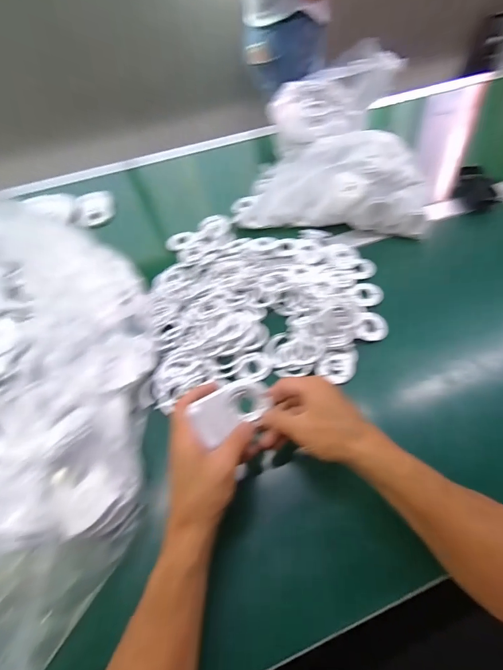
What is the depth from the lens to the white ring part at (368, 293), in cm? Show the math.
Edge pixels: (348, 291), (383, 291)
Actual size parallel to the image plane ≈ 5.3 cm
Size in the image = 383 − 348 = 35 px
Focal length ≈ 330 px
Distance from the camera = focal length × actual size ÷ size in the image = 330 × 5.3 ÷ 35 = 50.0 cm
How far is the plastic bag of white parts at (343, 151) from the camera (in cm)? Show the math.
Edge pixels: (367, 40), (367, 231)
Actual size parallel to the image plane ≈ 35.6 cm
Size in the image = 231 − 40 = 191 px
Distance from the camera = focal length × actual size ÷ size in the image = 330 × 35.6 ÷ 191 = 61.5 cm
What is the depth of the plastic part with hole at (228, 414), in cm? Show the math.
Edge pixels: (194, 432), (264, 385)
Actual size parallel to the image plane ≈ 9.1 cm
Size in the image = √((264 − 194)² + (432 − 385)²) = 84 px
Distance from the camera = focal length × actual size ÷ size in the image = 330 × 9.1 ÷ 84 = 35.8 cm
